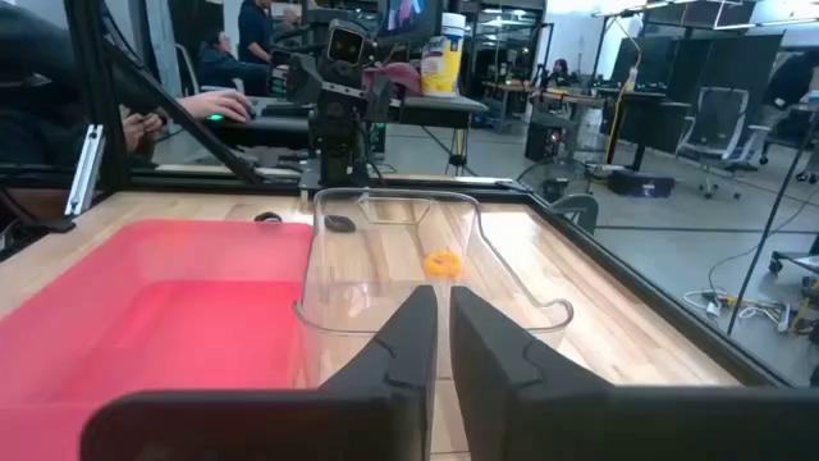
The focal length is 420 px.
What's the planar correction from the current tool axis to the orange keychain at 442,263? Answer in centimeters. Go 3.5 centimeters right and 16.5 centimeters down.
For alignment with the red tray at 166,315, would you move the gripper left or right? From what I can see, left.
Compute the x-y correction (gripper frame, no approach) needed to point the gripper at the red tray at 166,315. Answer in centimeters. The gripper should go 23.7 centimeters left and 15.4 centimeters down.
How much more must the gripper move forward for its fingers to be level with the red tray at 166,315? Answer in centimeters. 24.0 centimeters forward.
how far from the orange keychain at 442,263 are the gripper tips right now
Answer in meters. I'd put it at 0.420 meters.
